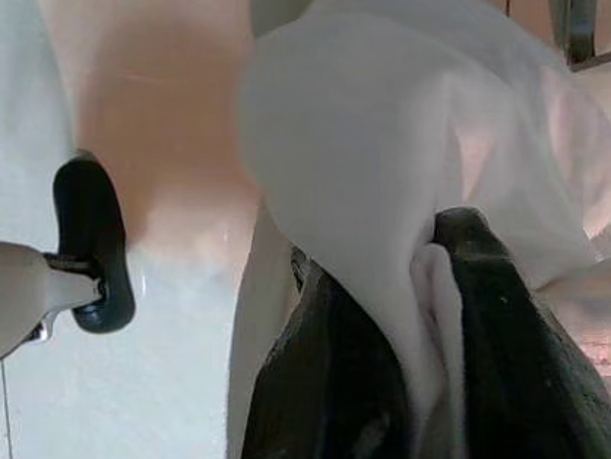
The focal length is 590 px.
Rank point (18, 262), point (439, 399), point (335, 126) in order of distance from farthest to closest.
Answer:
point (18, 262) > point (335, 126) > point (439, 399)

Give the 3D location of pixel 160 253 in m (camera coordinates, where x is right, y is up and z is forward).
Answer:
(-0.155, -0.025, 0.649)

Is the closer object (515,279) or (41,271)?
(515,279)

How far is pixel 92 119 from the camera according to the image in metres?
0.625

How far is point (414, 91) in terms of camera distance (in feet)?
0.314

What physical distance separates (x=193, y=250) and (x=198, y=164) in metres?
0.093

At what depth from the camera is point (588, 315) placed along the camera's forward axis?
0.315ft

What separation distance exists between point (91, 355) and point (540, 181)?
26.08 inches

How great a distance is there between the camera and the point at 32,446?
724 mm

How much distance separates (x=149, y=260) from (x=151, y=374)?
130 millimetres

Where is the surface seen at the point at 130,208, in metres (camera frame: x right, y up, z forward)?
(-0.186, 0.023, 0.649)

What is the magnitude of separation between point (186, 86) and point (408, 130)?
0.542m

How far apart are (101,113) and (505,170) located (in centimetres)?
57.2

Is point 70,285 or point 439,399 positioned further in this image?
point 70,285

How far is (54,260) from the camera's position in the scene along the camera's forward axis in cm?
60.5

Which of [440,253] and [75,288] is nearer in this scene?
[440,253]

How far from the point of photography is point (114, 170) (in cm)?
63.8

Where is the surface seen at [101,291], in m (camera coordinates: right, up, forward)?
(-0.216, -0.065, 0.651)

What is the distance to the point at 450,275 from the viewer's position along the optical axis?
0.217 feet

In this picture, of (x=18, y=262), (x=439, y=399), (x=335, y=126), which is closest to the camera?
(x=439, y=399)

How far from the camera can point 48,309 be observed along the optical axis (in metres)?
0.562

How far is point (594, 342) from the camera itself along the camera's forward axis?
0.096 m

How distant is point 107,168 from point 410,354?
2.043ft
